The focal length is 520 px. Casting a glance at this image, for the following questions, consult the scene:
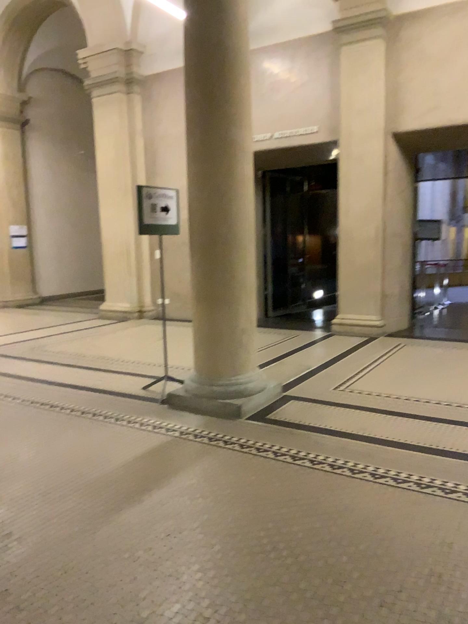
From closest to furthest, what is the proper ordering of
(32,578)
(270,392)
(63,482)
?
(32,578) < (63,482) < (270,392)

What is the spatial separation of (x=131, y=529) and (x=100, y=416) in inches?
65.0

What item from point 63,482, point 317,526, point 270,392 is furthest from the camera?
point 270,392

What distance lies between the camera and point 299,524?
2.41 m

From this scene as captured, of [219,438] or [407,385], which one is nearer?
[219,438]

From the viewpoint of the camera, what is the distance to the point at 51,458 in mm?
3209

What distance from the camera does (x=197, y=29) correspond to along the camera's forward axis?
376 centimetres

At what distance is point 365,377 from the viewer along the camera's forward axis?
475cm

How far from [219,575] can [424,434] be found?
1.92m

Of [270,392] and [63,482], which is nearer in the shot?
[63,482]

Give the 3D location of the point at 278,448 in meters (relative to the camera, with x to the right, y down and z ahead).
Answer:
(0.28, 0.91, 3.29)

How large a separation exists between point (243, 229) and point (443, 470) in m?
2.17

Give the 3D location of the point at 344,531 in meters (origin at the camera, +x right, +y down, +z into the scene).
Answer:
(0.50, 1.02, 2.34)

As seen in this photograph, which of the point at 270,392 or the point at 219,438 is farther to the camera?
the point at 270,392

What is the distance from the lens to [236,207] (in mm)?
3973

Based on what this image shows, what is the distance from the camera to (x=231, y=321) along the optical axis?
4.09 m

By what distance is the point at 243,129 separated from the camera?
393 cm

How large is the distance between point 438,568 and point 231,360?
231cm

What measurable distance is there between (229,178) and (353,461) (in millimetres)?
2197

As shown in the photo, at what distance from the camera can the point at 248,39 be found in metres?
3.91

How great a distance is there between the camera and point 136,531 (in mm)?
2389

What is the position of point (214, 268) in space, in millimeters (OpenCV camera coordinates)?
(-143, -286, 4016)

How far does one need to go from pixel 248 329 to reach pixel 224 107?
169 cm
